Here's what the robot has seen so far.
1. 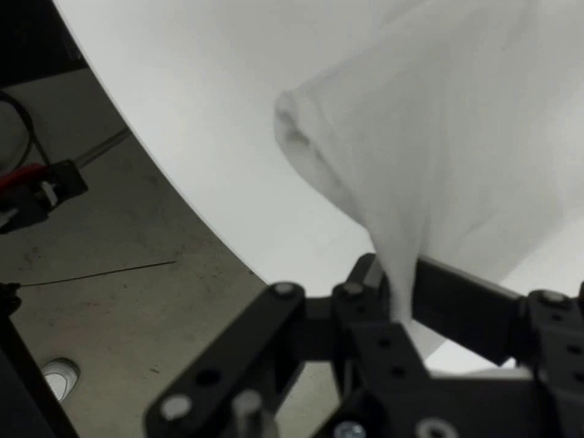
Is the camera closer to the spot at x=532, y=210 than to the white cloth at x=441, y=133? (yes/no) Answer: No
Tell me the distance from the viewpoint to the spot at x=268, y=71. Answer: It's 9.3 inches away.
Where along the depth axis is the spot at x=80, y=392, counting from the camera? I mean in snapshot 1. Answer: Estimated at 57.6 inches.
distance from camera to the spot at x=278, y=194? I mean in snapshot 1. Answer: It's roughly 10.4 inches from the lens.
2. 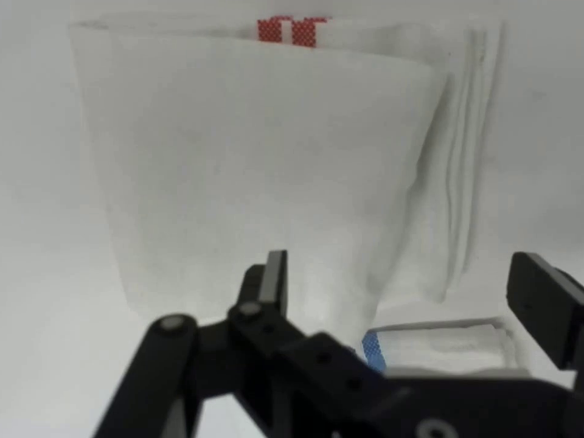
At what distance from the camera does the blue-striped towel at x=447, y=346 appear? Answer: Somewhere near 10.1 inches.
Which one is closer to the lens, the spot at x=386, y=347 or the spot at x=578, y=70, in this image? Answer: I'd say the spot at x=578, y=70.
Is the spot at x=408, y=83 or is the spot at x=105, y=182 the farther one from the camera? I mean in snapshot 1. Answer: Probably the spot at x=105, y=182.
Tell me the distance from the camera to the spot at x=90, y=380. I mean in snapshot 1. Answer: Somewhere near 56.9 inches.
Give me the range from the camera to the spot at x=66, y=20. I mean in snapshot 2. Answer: The camera is 8.0 inches from the spot at x=66, y=20.
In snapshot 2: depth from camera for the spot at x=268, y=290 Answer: I'd estimate 5.1 inches.
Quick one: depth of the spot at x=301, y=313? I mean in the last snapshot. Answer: 10.7 inches from the camera.
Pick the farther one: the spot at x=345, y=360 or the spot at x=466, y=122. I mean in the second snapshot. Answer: The spot at x=466, y=122, by depth.
